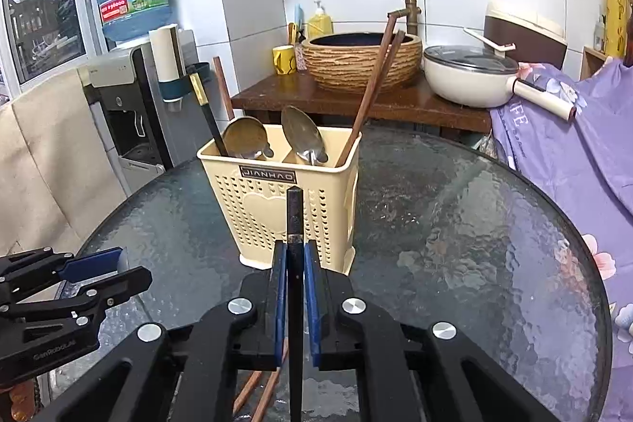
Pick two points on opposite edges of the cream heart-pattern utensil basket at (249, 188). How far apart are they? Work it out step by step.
Actual size: about 12.0 cm
Edge pixels: (274, 242), (279, 125)
Size in pixels = sqrt((279 - 274)^2 + (242 - 125)^2) = 117 px
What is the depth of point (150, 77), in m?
0.813
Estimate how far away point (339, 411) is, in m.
0.187
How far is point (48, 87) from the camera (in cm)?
75.2
